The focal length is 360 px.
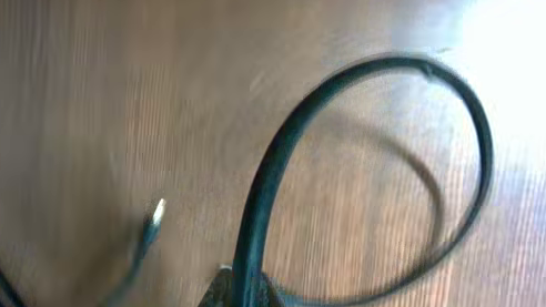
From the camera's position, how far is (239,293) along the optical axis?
0.075 m

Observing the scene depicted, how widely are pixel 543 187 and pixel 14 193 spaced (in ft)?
1.183

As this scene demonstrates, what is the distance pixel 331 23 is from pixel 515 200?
149 mm

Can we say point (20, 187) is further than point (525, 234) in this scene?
Yes

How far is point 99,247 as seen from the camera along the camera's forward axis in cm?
25.8

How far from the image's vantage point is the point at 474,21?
0.215 m

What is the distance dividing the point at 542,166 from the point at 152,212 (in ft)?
0.795

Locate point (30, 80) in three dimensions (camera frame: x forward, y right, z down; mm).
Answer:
(262, -186, -56)

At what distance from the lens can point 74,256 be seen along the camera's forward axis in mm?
262

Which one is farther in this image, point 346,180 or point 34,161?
point 34,161

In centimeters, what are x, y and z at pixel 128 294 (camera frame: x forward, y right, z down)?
(25.6, -10.7, 10.4)

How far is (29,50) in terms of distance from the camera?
0.261 meters

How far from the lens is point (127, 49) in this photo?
0.248 meters

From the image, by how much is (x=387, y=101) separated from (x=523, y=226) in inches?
4.13

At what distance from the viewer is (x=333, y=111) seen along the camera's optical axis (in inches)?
9.01

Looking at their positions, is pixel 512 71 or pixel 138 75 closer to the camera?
pixel 512 71

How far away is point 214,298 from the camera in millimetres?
74
